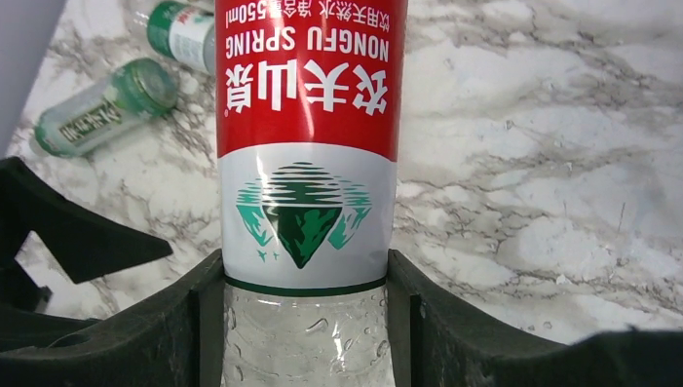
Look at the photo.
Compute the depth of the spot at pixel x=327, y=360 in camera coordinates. 124mm
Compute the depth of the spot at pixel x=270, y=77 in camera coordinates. 110mm
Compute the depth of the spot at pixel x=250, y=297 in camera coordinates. 118mm
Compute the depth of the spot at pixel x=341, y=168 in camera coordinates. 113mm
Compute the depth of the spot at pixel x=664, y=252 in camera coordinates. 313mm
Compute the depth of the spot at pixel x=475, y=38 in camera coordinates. 389mm
